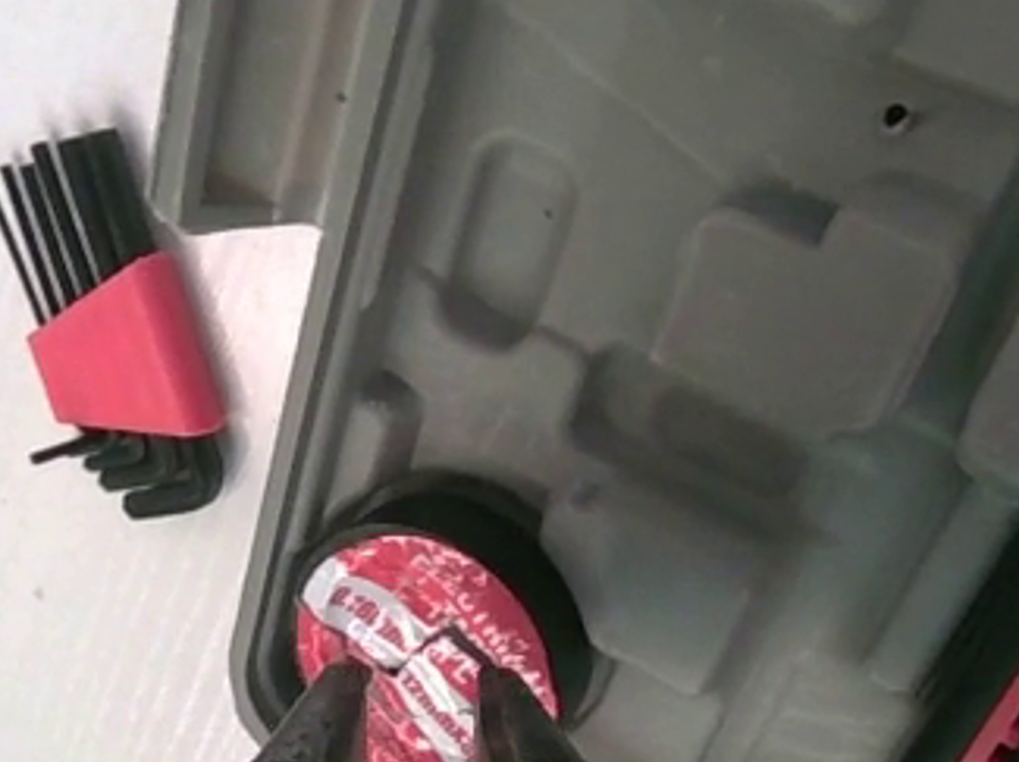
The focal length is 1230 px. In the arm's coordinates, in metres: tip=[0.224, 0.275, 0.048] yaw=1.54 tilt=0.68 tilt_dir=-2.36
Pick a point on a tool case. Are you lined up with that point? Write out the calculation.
Tool case: pixel (873, 205)
Where the gripper would land if it went straight down: (470, 641)
Gap right in the image ≈ 0.040 m
Gap up in the image ≈ 0.058 m
Image right, in the arm's axes = (cos(yaw), sin(yaw)) = (cos(1.54), sin(1.54)) = (0.031, 1.000)
Image up, in the arm's axes = (-sin(yaw), cos(yaw)) = (-1.000, 0.031)
Move = gap right * image right + gap up * image up = 0.040 * (0.031, 1.000) + 0.058 * (-1.000, 0.031) = (-0.057, 0.042) m
New position = tip + move = (0.224, 0.275) + (-0.057, 0.042) = (0.167, 0.317) m
Distance to move = sqrt((-0.057)^2 + 0.042^2) = 0.071 m
Lined up (within 0.02 m)? 0.071 >= 0.02, so no
